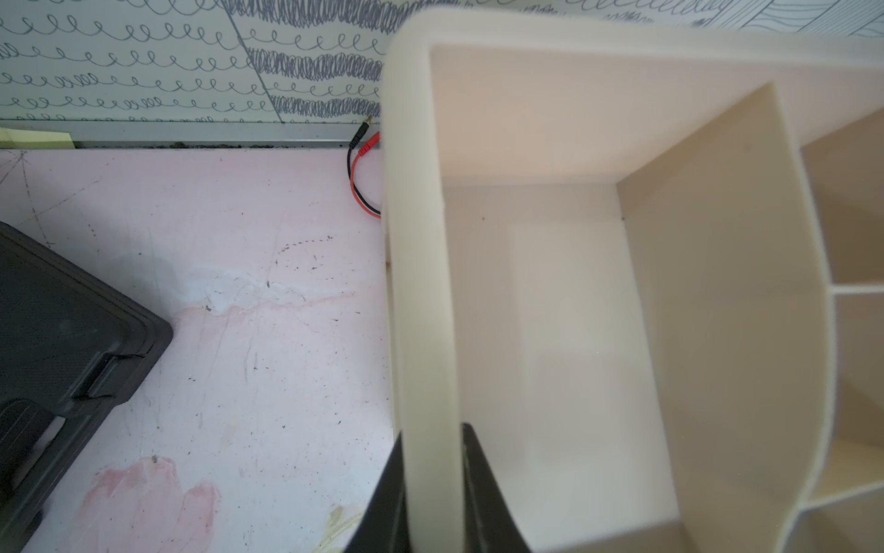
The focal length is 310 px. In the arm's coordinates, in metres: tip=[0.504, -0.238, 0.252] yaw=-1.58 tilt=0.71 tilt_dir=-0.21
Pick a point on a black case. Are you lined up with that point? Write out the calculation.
Black case: at (84, 342)
Going straight down, the gripper lands at: (436, 445)
Gap right in the image ≈ -0.230 m
Gap up in the image ≈ 0.031 m
Image right, in the arm's axes = (cos(yaw), sin(yaw)) = (cos(-1.58), sin(-1.58)) = (-0.009, -1.000)
Image up, in the arm's axes = (-sin(yaw), cos(yaw)) = (1.000, -0.009)
Move = gap right * image right + gap up * image up = -0.230 * (-0.009, -1.000) + 0.031 * (1.000, -0.009) = (0.033, 0.230) m
Goal = tip + move = (0.504, -0.238) + (0.033, 0.230) = (0.537, -0.008) m
Length of the move = sqrt(0.033^2 + 0.230^2) = 0.232 m
Lined up (within 0.02 m)? 0.232 >= 0.02, so no
